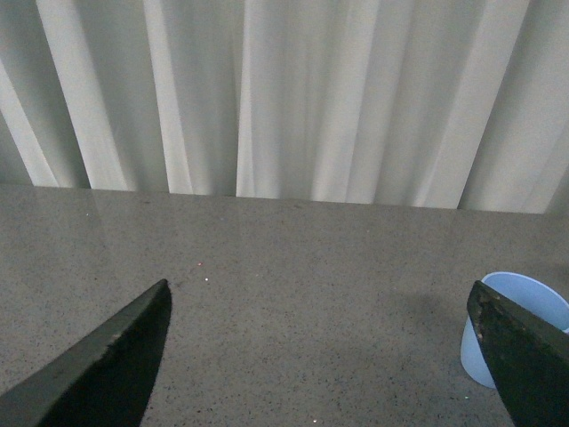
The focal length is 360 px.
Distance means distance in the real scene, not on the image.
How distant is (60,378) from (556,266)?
2.191 feet

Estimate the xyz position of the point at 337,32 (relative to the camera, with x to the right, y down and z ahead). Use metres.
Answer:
(0.079, -0.276, 0.523)

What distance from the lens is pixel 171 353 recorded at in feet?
1.26

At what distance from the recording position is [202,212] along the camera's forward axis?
2.096 ft

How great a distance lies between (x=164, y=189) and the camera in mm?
716

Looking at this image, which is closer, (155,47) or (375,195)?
(155,47)

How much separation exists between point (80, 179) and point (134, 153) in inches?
5.69

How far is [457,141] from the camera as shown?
597 mm

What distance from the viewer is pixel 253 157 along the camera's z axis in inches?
24.69

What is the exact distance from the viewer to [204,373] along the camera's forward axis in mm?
365

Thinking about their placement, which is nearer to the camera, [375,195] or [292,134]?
[292,134]

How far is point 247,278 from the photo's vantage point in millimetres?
492

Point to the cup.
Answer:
(476, 357)

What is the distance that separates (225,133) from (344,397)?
18.77 inches

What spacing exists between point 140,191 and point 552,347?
2.344 feet

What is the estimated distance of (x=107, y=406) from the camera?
70mm

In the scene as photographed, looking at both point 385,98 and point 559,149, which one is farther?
point 559,149

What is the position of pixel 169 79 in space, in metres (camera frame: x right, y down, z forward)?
(-0.176, -0.213, 0.541)
